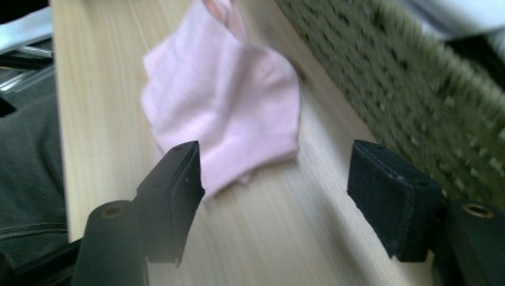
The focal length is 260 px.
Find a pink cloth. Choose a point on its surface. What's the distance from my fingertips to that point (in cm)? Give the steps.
Where the fingertips would meet: at (272, 157), depth: about 11.2 cm
Pink cloth: at (230, 107), depth: about 15.3 cm
Forward = object depth - fingertip depth = 15.3 - 11.2 = 4.1 cm
Right of the fingertips: about -2.2 cm
Down from the fingertips: about -2.7 cm
Distance = sqrt(forward^2 + right^2 + down^2) = sqrt(4.1^2 + (-2.2)^2 + (-2.7)^2) = 5.4 cm
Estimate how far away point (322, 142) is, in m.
0.157
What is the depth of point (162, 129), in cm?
15.9
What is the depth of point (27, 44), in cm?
124.0
